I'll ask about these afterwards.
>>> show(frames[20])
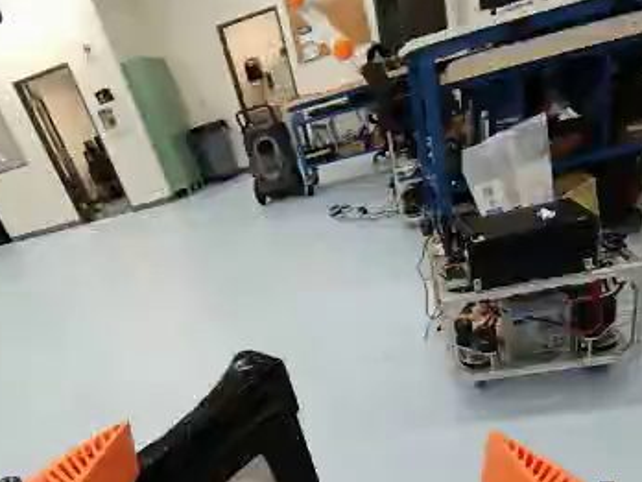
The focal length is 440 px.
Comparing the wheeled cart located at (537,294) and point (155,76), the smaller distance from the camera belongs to the wheeled cart located at (537,294).
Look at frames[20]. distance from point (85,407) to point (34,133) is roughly 6.13 m
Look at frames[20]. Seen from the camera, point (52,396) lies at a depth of 1.99 m.
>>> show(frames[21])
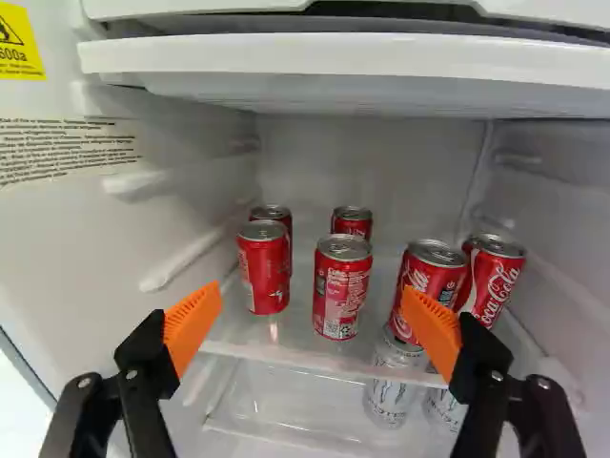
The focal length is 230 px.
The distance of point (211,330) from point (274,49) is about 0.28 m.
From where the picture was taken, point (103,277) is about 0.16 m away.
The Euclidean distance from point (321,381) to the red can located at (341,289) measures 0.27 m.
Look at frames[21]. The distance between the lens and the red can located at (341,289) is 0.21 m.
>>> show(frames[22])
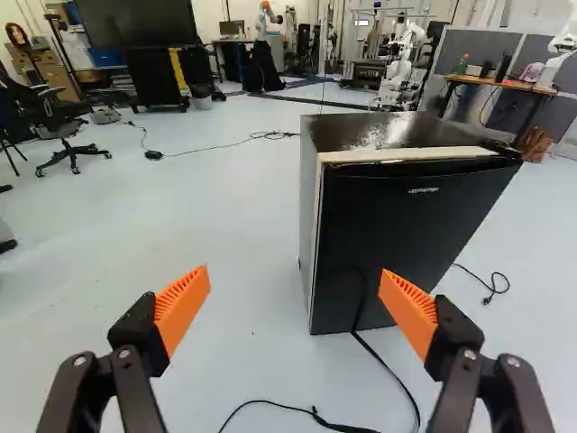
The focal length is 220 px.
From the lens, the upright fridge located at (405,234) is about 0.59 m away.
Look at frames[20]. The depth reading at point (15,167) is 6.81 m.
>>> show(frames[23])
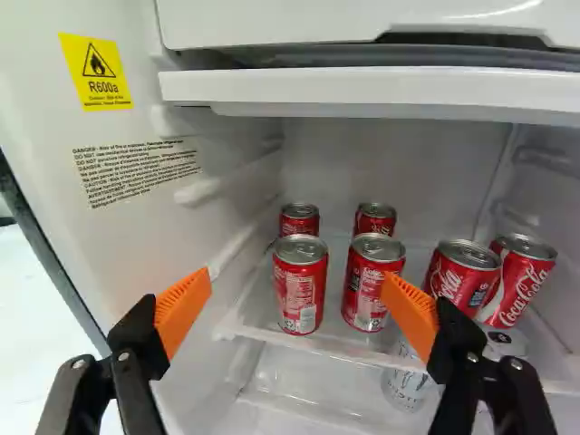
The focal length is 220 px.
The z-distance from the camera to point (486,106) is 0.10 m.
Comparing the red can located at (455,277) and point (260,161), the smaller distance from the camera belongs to the red can located at (455,277).
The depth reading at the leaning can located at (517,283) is 0.22 m.
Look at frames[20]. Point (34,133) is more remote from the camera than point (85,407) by 4.84 m.
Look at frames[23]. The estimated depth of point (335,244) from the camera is 0.44 m.
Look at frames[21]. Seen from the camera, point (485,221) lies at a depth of 0.36 m.
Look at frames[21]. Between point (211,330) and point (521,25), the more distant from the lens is point (211,330).
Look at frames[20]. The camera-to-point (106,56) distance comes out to 6.27 m.
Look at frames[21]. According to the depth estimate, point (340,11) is 0.11 m from the camera.
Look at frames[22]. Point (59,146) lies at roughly 2.55 m from the camera.
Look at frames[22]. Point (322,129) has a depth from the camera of 0.62 m.
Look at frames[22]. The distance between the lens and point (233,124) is 3.26 m.
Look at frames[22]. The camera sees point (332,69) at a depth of 6.42 m.
